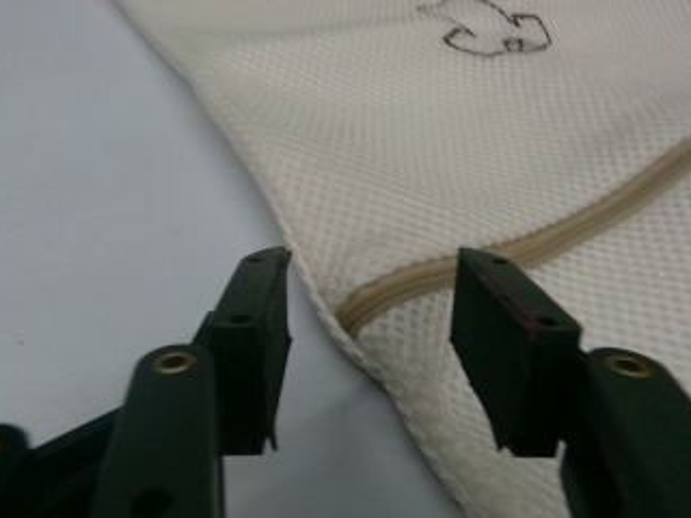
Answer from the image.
I'd like to know how much farther the spot at <31, 48> is than the spot at <309, 260> from where the camera is.
7.7 cm
Distance of the spot at <37, 130> from the lens?
18.6 cm
Measure how far the spot at <236, 495> and the spot at <37, 130> are from each other.
16.6 cm
What's the depth to the spot at <212, 363>?
6.7 cm
Distance from camera to the spot at <299, 380>: does it exceed 9 cm?
yes
Between the spot at <158, 65> and the spot at <236, 495>, which is nearer the lens?
the spot at <236, 495>
